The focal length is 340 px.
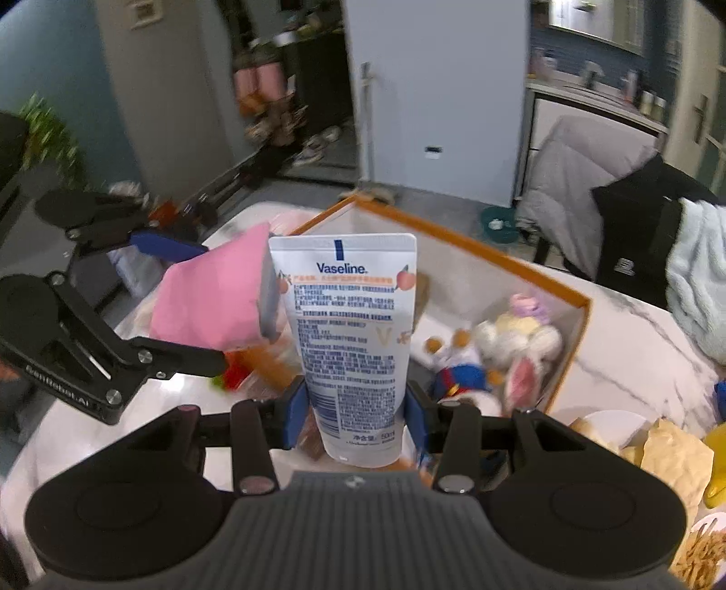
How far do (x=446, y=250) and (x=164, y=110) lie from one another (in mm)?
2353

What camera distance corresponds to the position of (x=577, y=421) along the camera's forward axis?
23.9cm

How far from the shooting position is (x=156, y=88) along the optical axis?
63.60 inches

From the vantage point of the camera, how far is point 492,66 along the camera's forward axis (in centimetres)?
122.7

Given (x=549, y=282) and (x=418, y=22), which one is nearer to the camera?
(x=549, y=282)

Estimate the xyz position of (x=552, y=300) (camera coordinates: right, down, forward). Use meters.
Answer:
(0.185, -0.005, 0.286)

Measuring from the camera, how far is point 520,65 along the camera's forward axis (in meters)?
1.16

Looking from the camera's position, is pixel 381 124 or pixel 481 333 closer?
pixel 481 333

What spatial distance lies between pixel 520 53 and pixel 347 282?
1.71 metres

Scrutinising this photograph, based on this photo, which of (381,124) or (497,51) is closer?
(497,51)

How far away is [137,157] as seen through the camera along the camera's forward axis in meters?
1.71

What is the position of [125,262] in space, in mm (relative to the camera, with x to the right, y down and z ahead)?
(-1257, -234, 1508)

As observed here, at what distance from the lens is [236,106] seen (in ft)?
7.51

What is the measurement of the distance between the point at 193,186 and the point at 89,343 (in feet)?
8.39

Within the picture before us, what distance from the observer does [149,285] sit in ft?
5.56

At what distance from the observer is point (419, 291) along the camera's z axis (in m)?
0.38

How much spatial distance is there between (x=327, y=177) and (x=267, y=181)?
0.48m

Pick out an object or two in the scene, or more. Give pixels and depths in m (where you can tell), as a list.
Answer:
- plush toy (517, 345): 0.270 m
- white Vaseline tube (352, 326)
- white marble table (635, 345): 0.342 m
